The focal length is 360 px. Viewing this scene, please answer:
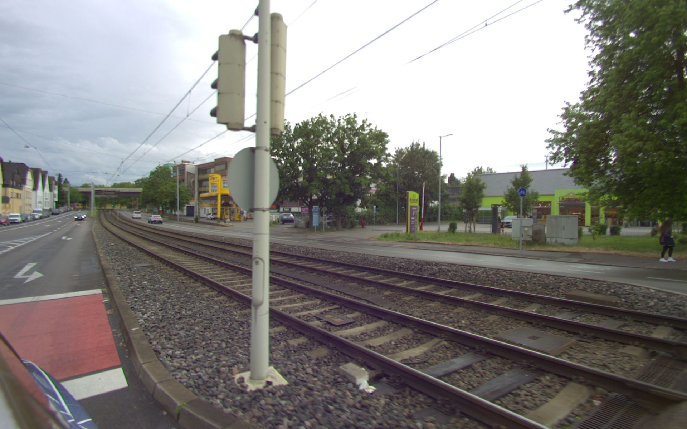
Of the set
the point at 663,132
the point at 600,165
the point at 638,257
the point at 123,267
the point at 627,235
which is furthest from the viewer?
the point at 627,235

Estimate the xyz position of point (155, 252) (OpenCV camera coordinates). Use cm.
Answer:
(-893, 187, 1745)

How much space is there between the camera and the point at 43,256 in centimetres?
1393

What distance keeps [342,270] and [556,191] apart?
46135 millimetres

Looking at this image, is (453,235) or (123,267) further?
(453,235)

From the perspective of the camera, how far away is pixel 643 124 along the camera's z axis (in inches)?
533

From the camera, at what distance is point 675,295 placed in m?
6.52

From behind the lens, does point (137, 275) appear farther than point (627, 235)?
No

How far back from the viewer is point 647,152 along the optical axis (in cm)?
1366

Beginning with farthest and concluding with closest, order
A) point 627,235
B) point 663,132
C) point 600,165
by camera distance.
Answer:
point 627,235 > point 600,165 > point 663,132

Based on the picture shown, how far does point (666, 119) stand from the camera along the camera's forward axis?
13.8 metres

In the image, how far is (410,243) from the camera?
914 inches

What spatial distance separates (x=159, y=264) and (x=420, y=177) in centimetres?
4683

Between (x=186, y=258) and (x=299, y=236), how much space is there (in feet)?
59.6

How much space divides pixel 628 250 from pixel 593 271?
20.6 feet

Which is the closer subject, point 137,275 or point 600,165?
point 137,275

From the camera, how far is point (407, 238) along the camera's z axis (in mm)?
24966

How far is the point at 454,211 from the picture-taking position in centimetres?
6920

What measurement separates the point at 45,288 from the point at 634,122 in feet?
61.6

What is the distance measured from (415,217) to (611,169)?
1102 centimetres

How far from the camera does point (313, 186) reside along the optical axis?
35.5 m

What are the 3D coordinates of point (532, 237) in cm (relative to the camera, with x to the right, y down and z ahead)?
(1059, 128, 1939)

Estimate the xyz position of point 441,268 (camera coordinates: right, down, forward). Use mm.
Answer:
(2934, 1537, 10184)
